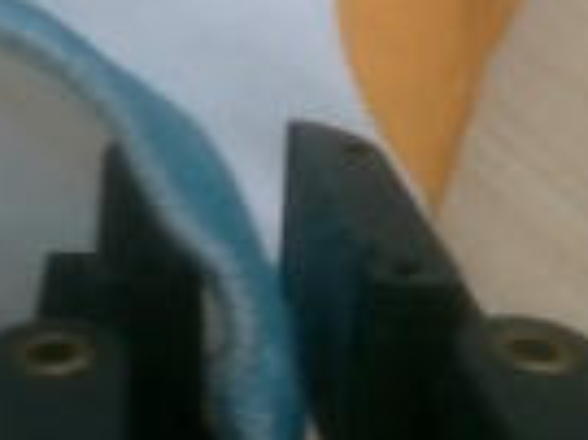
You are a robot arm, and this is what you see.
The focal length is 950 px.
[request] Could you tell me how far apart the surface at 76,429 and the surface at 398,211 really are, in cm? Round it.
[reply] ~4cm
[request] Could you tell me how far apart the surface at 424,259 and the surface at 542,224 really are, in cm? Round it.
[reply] ~12cm
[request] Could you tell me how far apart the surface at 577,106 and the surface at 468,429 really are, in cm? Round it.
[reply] ~16cm
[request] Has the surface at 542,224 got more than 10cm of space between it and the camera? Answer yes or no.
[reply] yes
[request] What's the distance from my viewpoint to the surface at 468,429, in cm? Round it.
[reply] 7cm, roughly.
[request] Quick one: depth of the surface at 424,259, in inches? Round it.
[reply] The surface at 424,259 sits about 3in away.
